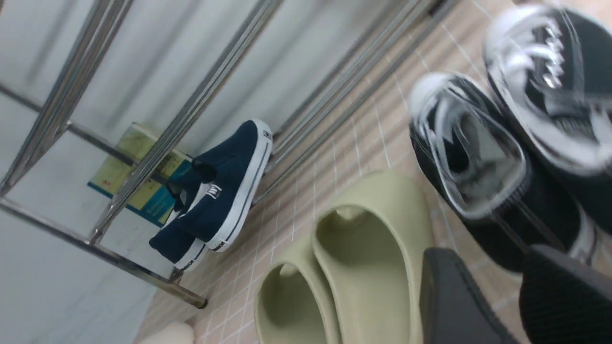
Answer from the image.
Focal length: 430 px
From the camera's viewpoint, the closer of the spot at pixel (399, 256) and the spot at pixel (240, 255) is the spot at pixel (399, 256).
The depth of the spot at pixel (10, 67) is 82.3 centimetres.
The direct distance between the spot at pixel (279, 291) and the spot at pixel (399, 256) works out to 14.1 centimetres.
Comparing how far the spot at pixel (279, 291) and the spot at pixel (484, 105) are from the camera, the nearer is the spot at pixel (484, 105).
In this image, the depth of the spot at pixel (373, 123) is roughly 64.1 centimetres.
Measured point to point, the spot at pixel (484, 105) and the spot at pixel (240, 255) are 55.4 centimetres apart.
Measured in 3D, the distance from the spot at pixel (61, 181) to the spot at pixel (10, 67) is 24.5 centimetres.
From where the picture was taken, the spot at pixel (61, 181) is about 93.2 centimetres away.
